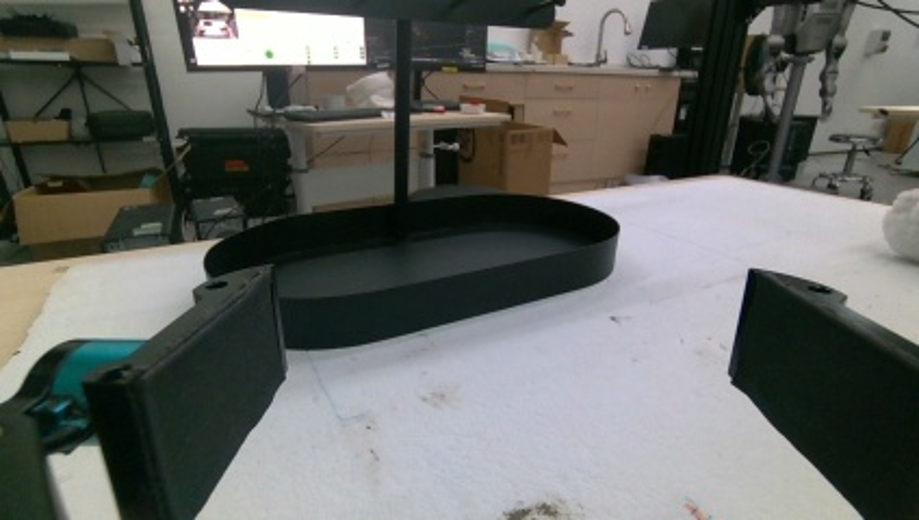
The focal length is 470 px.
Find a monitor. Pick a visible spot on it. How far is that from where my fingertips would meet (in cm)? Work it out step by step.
Where the fingertips would meet: pixel (502, 285), depth ≈ 11.2 cm
Monitor: pixel (326, 37), depth ≈ 162.0 cm
Forward = object depth − fingertip depth = 162.0 − 11.2 = 150.8 cm
Right of the fingertips ≈ -46.6 cm
Down from the fingertips ≈ -77.0 cm
Straight-line distance = √(forward² + right² + down²) = √(150.8² + (-46.6)² + (-77.0)²) = 175.6 cm
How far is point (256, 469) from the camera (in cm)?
17.0
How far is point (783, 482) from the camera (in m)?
0.17
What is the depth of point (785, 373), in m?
0.08
